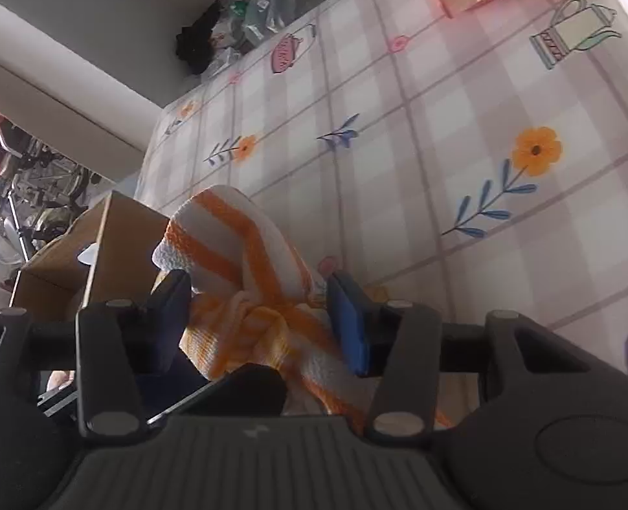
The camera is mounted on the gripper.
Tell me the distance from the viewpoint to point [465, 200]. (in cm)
Roughly 31.8 centimeters from the viewpoint.
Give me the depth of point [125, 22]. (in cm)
The depth is 163.6 centimeters.
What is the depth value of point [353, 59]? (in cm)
46.2 centimeters from the camera.
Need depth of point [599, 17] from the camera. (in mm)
I'd say 274 millimeters.
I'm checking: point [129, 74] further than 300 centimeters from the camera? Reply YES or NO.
NO
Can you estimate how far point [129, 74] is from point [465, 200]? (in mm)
Looks like 1630 millimeters.
